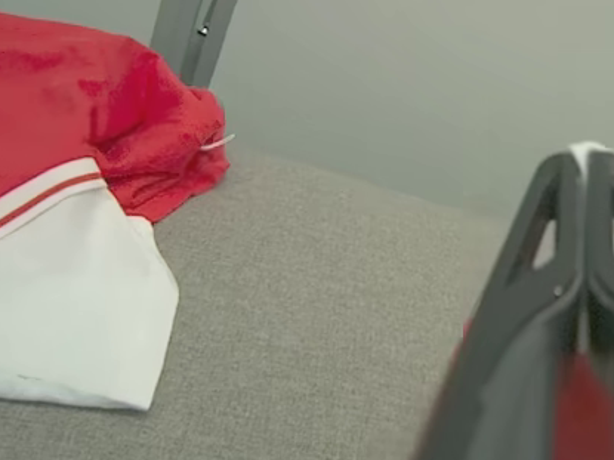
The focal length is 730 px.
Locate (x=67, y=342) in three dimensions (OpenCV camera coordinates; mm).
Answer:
(-91, 44, 343)

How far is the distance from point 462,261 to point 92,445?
0.811 ft

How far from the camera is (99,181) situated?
0.402m

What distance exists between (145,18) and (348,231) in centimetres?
41.6

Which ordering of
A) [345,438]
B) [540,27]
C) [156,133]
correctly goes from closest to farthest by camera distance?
[345,438] → [156,133] → [540,27]

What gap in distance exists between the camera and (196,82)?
2.722 ft

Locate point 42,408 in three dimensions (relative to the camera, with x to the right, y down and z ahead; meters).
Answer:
(-0.095, 0.066, 0.327)

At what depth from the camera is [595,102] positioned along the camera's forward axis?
76.5cm

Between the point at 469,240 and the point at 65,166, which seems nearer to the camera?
the point at 65,166

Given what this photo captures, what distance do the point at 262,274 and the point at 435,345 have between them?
99 millimetres

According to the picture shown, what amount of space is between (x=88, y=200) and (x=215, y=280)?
0.231 ft

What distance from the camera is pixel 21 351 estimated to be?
0.335 m

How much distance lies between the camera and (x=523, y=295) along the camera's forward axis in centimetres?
7.9

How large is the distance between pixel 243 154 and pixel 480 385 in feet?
1.552

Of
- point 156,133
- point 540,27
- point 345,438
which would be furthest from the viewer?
point 540,27

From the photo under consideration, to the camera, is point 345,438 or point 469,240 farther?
point 469,240

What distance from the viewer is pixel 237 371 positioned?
0.358m

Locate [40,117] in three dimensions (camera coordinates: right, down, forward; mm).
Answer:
(-129, -59, 421)

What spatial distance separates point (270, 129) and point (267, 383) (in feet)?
1.711

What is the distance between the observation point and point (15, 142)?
408mm

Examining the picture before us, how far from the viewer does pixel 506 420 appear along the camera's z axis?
0.065m

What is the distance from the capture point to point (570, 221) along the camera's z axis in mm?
85
